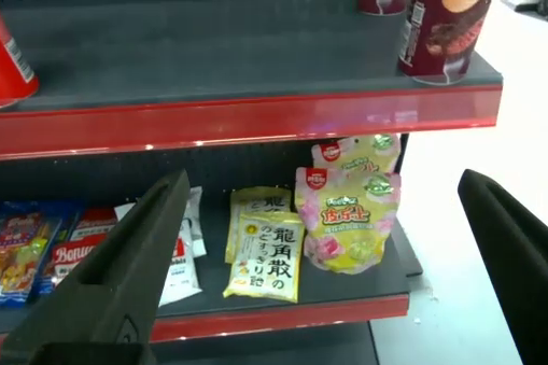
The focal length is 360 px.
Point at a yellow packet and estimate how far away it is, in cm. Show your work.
Position in the image: (263, 258)
Edges: (236, 252), (300, 258)
Size in pixels = sqrt((300 - 236)^2 + (258 - 252)^2) = 64 px
Actual size ≈ 12.5 cm
Depth = focal length * actual size / size in pixels = 360 * 12.5 / 64 = 70.3 cm
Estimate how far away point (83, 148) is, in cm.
31.5
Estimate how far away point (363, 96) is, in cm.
32.5
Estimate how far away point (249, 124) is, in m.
0.322
